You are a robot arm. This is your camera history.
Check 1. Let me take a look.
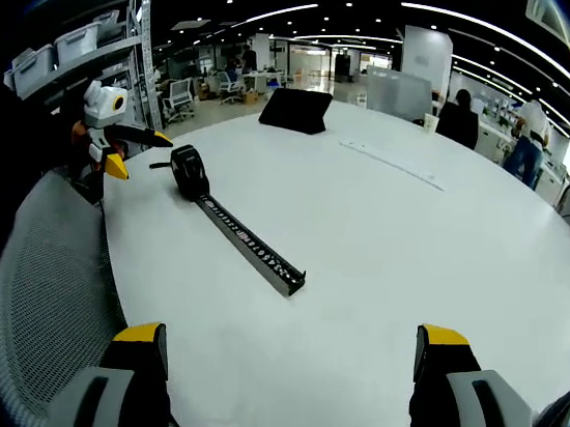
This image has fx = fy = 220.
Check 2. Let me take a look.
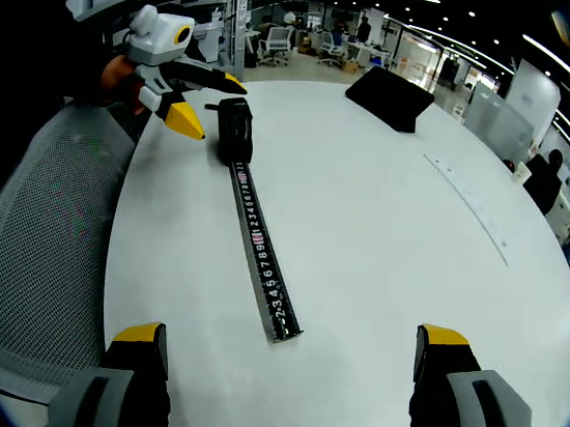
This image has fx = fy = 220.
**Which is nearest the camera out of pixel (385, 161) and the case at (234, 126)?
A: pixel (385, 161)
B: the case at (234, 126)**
B

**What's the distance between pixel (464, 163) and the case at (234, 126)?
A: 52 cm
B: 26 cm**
A

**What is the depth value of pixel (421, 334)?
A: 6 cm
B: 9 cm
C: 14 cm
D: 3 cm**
B

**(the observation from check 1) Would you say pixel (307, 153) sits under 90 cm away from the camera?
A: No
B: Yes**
B

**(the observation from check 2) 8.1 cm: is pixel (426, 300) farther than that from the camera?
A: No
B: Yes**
B

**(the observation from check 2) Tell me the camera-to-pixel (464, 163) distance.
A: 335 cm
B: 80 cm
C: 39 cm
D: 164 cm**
C

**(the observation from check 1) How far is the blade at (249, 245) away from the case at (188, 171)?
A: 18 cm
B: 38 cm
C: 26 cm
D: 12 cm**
A

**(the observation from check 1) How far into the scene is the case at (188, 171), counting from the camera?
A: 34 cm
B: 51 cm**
A

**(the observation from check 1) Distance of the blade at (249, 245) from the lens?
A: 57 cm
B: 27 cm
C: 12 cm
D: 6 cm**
B

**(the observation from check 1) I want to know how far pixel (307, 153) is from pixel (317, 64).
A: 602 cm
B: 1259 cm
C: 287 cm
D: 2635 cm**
A

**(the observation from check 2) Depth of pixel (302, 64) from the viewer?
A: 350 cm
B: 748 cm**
A

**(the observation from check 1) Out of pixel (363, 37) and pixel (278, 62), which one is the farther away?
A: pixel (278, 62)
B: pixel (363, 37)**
A

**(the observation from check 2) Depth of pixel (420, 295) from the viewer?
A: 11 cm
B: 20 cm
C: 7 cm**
B

